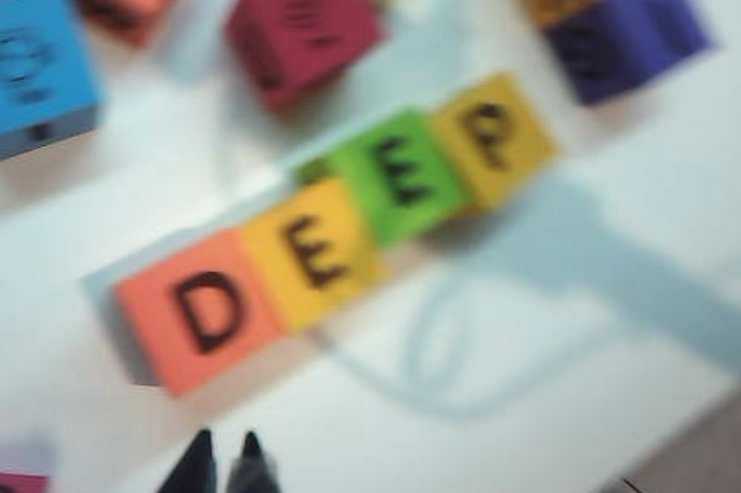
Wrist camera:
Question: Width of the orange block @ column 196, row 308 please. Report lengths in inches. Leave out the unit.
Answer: 2.0

